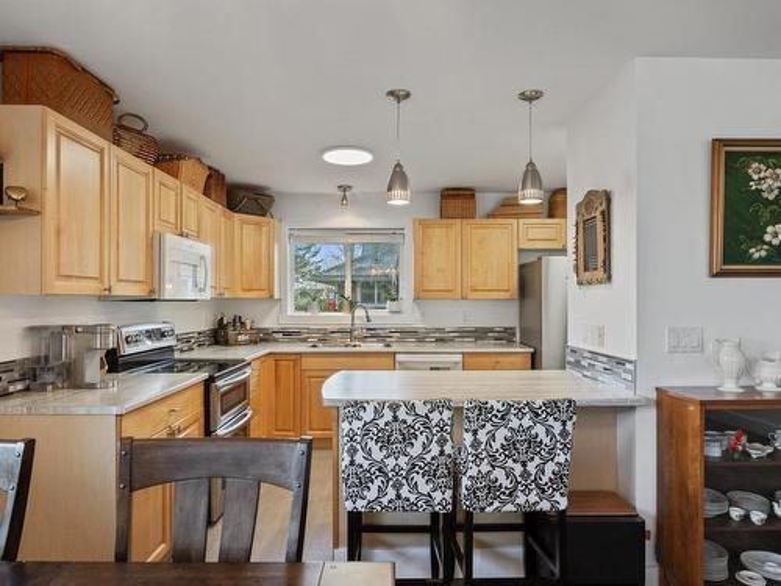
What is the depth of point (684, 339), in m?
2.22
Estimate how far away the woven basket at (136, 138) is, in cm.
287.7
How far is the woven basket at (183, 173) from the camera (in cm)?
340.2
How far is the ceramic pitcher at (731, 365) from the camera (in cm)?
209.8
